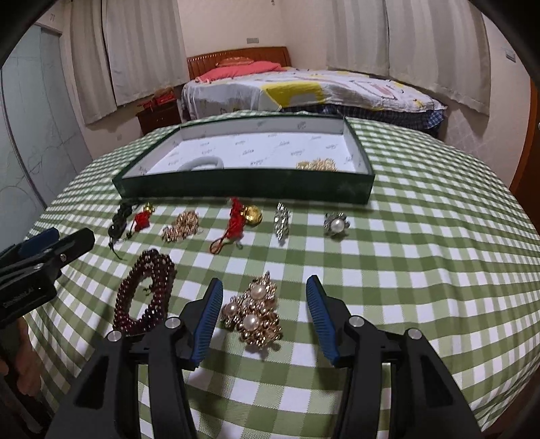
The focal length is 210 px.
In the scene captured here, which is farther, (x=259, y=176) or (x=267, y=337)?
(x=259, y=176)

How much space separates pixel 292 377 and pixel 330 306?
0.163 feet

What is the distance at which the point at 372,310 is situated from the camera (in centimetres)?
11.5

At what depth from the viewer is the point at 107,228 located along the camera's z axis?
0.694 feet

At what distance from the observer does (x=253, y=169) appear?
0.18m

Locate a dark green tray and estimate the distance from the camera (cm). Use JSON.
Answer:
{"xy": [236, 184], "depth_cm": 20.3}

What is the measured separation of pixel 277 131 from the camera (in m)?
0.35

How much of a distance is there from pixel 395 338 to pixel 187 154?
369 millimetres

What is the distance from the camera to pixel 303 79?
0.66m

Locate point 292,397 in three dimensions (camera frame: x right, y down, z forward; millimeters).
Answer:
(16, 90, 85)

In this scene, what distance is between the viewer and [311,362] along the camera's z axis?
99 millimetres

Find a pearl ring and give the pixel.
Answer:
[335, 224]

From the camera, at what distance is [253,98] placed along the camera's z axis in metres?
0.56

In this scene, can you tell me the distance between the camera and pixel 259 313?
11.4cm

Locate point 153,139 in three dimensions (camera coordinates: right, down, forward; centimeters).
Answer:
(-29.9, -25.2, 46.9)

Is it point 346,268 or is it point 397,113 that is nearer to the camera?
point 346,268

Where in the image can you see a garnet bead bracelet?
[143, 290]

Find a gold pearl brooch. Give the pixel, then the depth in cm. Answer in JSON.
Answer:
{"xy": [255, 312], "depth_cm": 11.5}

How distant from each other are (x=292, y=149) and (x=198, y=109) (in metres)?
1.50

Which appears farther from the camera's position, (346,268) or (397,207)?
(397,207)

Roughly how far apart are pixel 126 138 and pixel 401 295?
2.83 metres
